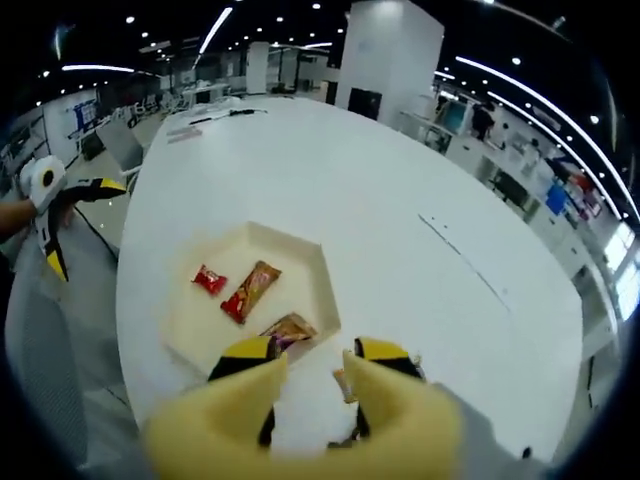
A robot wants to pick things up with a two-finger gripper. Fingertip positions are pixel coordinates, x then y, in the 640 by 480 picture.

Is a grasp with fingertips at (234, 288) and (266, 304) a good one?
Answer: Yes

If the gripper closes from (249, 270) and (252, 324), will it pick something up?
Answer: No

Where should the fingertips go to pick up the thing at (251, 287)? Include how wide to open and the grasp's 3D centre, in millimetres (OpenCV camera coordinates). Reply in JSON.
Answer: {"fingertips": [[237, 282], [269, 301]], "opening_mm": 49, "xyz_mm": [-75, 54, 240]}

